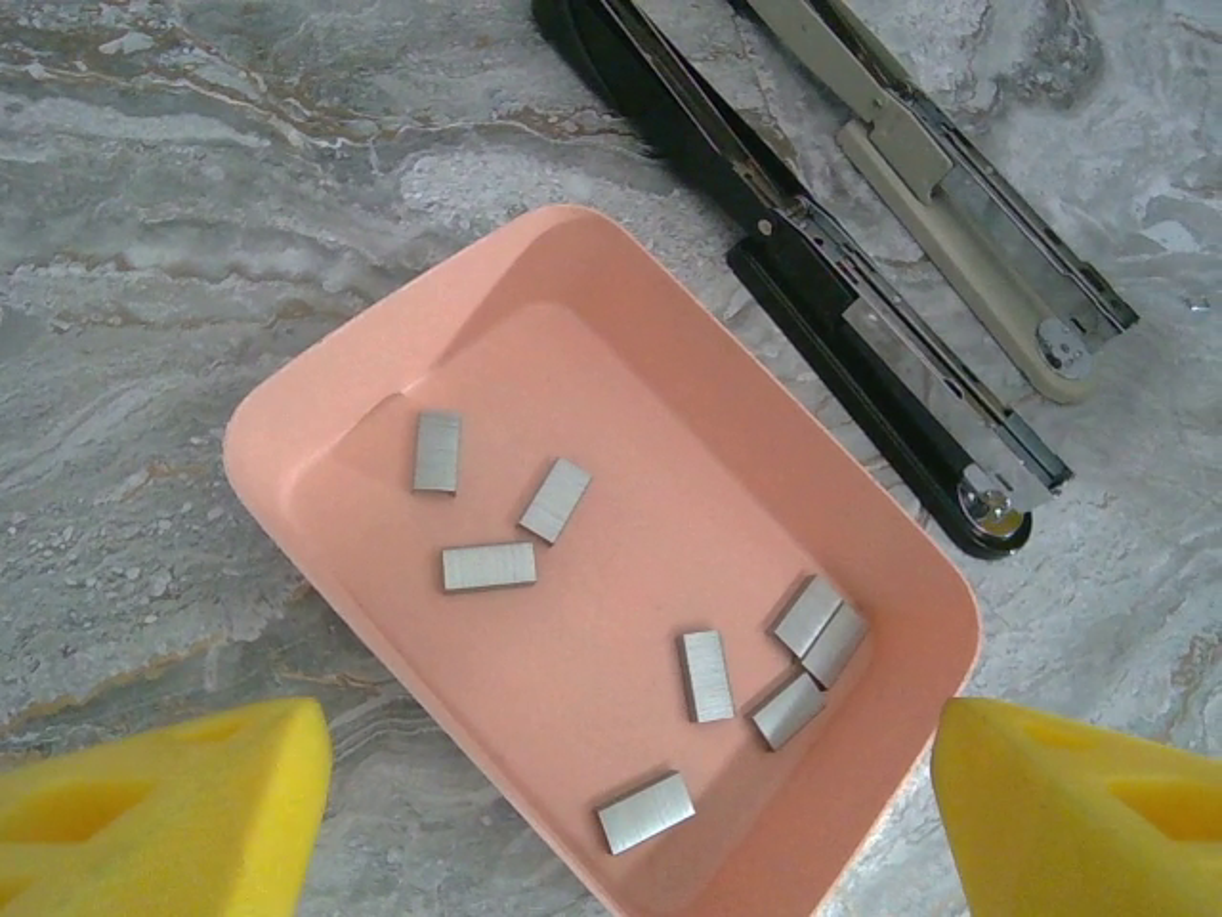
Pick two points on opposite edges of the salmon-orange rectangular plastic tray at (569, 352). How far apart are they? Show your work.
Real span ≈ 18.2 cm
Edge pixels: (381, 302), (868, 830)
Span in the image = √((868 − 381)² + (830 − 302)²) = 718 px
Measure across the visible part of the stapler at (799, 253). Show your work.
Real span ≈ 3.9 cm
Edge pixels: (754, 295), (835, 220)
Span in the image = √((835 − 754)² + (295 − 220)²) = 110 px
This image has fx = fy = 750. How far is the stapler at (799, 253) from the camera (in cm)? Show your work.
Depth = focal length × real span / span in the image = 750 × 3.9 / 110 = 26.6 cm
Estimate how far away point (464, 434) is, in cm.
23.3
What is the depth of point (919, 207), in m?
0.32
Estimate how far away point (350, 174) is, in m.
0.26
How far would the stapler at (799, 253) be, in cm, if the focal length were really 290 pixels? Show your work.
Depth = focal length × real span / span in the image = 290 × 3.9 / 110 = 10.3 cm
